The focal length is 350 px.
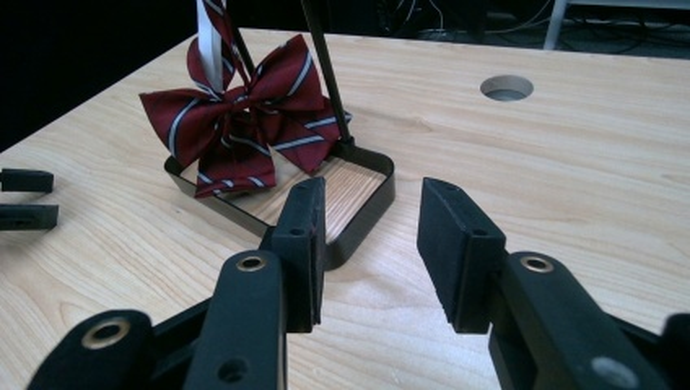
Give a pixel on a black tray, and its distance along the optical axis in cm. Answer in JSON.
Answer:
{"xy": [370, 215], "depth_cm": 25.1}

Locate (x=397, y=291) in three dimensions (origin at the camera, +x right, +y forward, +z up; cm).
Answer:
(3.5, 22.6, -6.1)

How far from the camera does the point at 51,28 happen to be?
0.81m

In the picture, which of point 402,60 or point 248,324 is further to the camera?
point 402,60

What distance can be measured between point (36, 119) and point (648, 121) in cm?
112.7

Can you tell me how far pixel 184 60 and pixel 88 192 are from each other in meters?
0.29

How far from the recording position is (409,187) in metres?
0.28

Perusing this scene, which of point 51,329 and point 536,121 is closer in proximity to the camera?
point 51,329

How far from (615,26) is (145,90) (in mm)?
1971

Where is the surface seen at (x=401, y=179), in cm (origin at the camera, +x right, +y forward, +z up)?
(4.8, 29.3, 1.4)

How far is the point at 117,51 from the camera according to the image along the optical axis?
3.142 ft

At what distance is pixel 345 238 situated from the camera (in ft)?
0.76

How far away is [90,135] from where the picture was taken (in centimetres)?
44.8

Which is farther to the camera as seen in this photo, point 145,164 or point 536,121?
point 145,164

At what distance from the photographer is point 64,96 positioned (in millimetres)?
872

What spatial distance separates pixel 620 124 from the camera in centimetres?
29.1

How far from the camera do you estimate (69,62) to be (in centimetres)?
86.1

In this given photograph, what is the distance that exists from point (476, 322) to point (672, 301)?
0.618 feet
